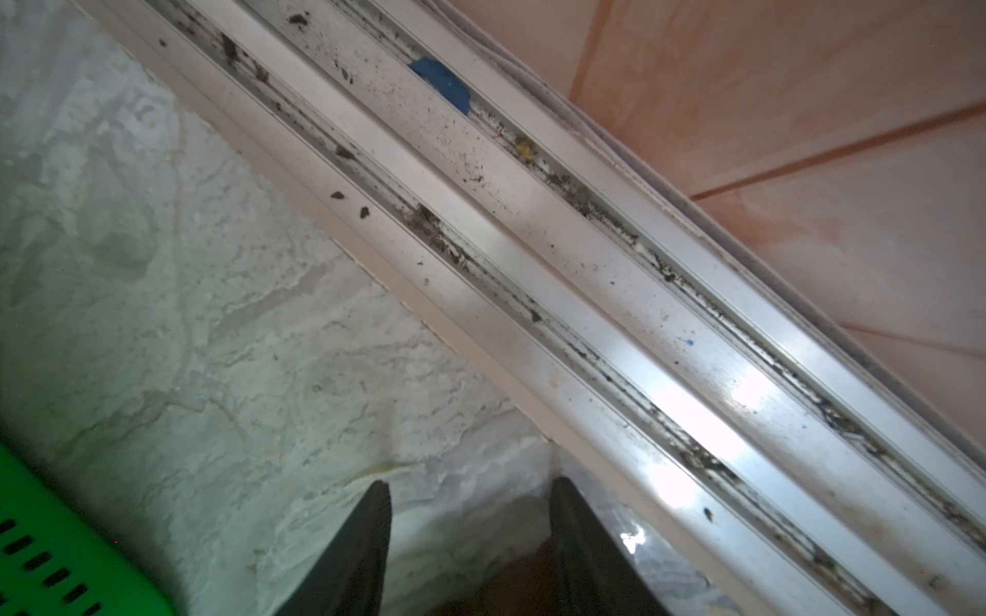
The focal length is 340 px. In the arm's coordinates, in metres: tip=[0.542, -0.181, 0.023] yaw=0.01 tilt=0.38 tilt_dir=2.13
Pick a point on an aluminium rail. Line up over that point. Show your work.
Aluminium rail: at (587, 267)
Spot straight below the gripper: (470, 483)
Error right in the picture ≈ 0.037 m
Error up in the picture ≈ 0.057 m
Picture right, in the arm's axes = (cos(yaw), sin(yaw)) = (cos(0.01), sin(0.01)) = (1.000, 0.010)
Picture up, in the arm's axes = (-sin(yaw), cos(yaw)) = (-0.010, 1.000)
Move = error right × picture right + error up × picture up = 0.037 × (1.000, 0.010) + 0.057 × (-0.010, 1.000) = (0.036, 0.057) m
Target = tip + move = (0.542, -0.181) + (0.036, 0.057) = (0.578, -0.124) m
Distance to move = √(0.036² + 0.057²) = 0.067 m
Lined up before the move (within 0.02 m)? 0.067 ≥ 0.02, so no
